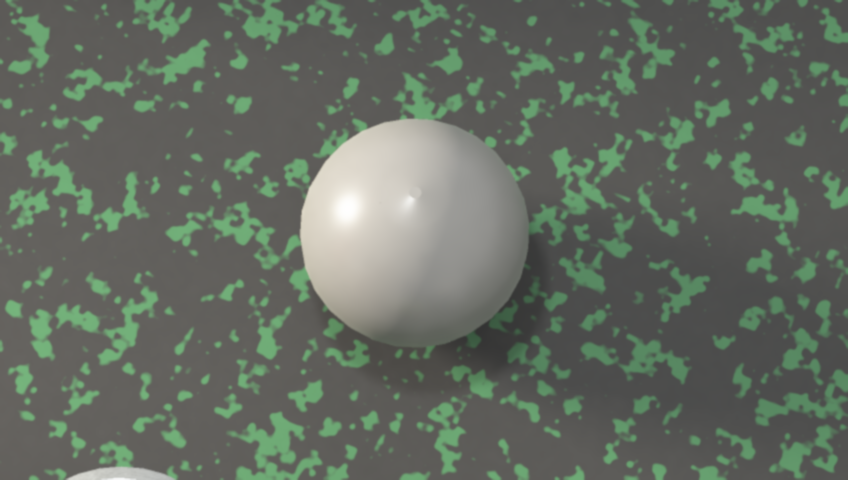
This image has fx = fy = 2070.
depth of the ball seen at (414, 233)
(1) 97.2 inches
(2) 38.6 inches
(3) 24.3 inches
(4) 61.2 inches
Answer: (3) 24.3 inches
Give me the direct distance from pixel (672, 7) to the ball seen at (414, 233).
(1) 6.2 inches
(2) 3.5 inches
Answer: (1) 6.2 inches
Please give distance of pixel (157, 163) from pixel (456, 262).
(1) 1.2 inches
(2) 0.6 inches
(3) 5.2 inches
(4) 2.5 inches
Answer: (3) 5.2 inches
